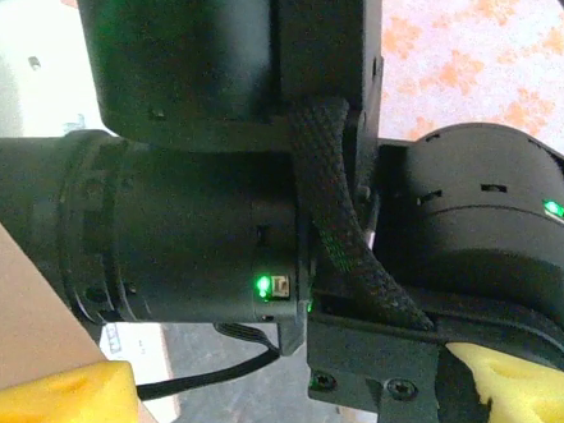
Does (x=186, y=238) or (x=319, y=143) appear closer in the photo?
(x=319, y=143)

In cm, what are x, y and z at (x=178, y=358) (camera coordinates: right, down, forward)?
(-7.6, 10.8, 37.6)

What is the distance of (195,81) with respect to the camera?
0.102m

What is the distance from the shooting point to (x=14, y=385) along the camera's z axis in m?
0.077

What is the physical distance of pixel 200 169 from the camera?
0.129 meters

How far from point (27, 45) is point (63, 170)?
73mm

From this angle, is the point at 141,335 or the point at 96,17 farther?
the point at 141,335

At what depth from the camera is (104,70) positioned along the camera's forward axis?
10.8 cm

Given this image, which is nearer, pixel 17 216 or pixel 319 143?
pixel 319 143

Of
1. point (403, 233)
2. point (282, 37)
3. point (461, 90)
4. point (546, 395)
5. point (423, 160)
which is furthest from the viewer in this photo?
point (461, 90)

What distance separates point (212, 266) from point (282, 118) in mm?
43

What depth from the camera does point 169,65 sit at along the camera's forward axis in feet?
0.333

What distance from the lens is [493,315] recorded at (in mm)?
101

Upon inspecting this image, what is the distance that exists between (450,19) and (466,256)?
0.605 meters

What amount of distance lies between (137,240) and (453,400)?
81 mm

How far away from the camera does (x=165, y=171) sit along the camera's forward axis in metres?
0.129

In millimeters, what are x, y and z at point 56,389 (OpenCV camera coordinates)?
(-33, 26, 75)

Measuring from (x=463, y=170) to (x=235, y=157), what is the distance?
2.37 inches

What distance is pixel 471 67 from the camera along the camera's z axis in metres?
0.614

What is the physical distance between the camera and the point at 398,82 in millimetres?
653

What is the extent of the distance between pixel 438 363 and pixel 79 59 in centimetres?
32.8

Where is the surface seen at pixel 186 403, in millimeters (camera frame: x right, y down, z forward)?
(-70, 140, 374)

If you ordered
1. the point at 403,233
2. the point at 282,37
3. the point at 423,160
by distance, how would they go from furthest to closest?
the point at 423,160 > the point at 403,233 > the point at 282,37
